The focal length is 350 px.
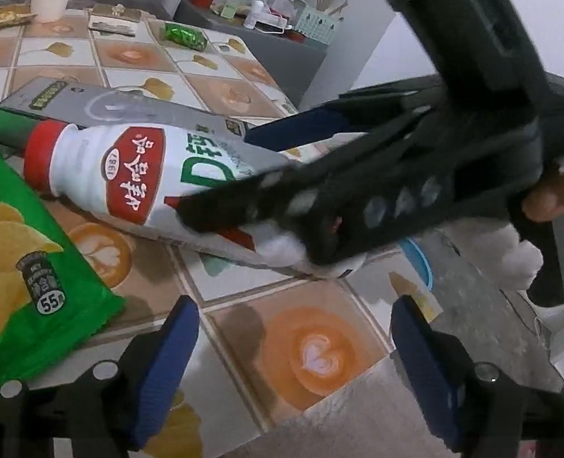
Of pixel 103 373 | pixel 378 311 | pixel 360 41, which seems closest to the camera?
pixel 103 373

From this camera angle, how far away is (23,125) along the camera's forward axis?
168mm

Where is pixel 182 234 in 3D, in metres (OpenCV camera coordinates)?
(-0.048, 0.003, 0.164)

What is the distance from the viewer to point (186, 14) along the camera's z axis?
40.06 inches

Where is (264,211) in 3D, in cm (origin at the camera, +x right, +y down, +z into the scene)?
(-0.6, -0.6, 12.2)

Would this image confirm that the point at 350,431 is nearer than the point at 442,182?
No

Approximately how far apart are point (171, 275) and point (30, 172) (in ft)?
0.325

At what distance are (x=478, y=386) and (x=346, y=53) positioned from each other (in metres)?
1.524

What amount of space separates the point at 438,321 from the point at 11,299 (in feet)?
3.779

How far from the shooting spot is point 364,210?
0.097m

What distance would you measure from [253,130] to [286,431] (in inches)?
6.73

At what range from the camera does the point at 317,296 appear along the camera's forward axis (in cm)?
21.1

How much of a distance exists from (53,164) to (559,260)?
0.258 meters

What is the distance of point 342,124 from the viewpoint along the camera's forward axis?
7.23 inches

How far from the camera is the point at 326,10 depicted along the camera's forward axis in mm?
1212

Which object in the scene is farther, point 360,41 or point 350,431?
point 360,41

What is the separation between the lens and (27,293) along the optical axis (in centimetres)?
11.2

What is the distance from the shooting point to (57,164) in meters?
0.149

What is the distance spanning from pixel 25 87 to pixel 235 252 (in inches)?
7.99

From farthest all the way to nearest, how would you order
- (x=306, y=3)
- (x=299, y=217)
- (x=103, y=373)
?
(x=306, y=3) > (x=299, y=217) > (x=103, y=373)

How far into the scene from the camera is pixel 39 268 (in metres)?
0.120

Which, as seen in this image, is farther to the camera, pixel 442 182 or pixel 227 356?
pixel 227 356

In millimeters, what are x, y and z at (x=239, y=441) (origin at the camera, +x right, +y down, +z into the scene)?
(-19, 95, 134)
